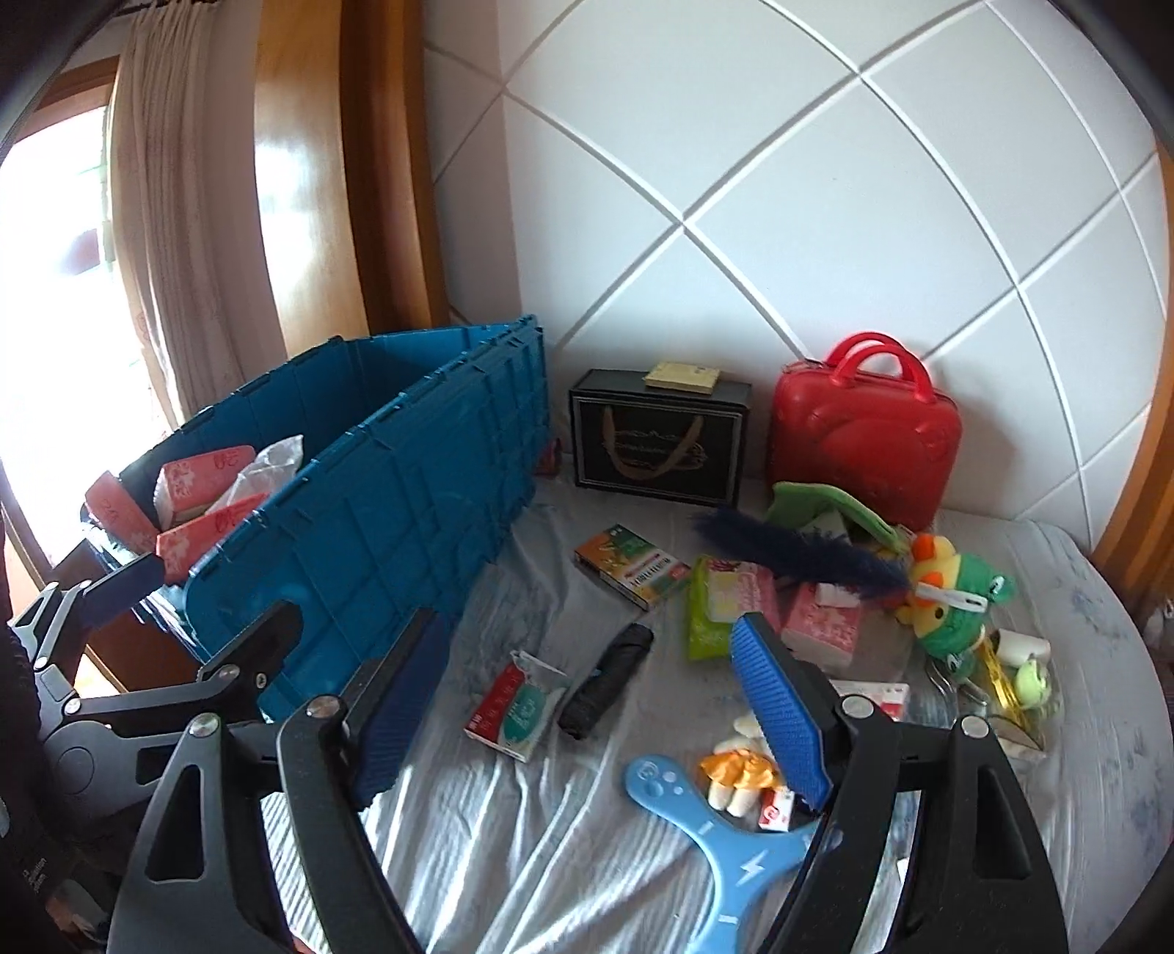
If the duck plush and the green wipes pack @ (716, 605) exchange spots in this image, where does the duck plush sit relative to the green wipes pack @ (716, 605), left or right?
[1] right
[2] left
[2] left
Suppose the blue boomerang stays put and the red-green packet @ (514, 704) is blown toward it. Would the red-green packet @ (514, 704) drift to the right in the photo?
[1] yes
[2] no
[1] yes
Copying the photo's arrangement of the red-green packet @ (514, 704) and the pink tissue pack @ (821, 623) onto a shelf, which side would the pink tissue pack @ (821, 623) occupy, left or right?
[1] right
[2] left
[1] right
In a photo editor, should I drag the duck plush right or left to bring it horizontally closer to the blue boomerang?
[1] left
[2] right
[1] left
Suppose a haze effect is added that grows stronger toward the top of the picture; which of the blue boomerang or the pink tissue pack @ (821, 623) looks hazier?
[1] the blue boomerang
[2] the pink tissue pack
[2] the pink tissue pack
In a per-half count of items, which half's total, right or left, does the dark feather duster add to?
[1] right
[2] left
[1] right
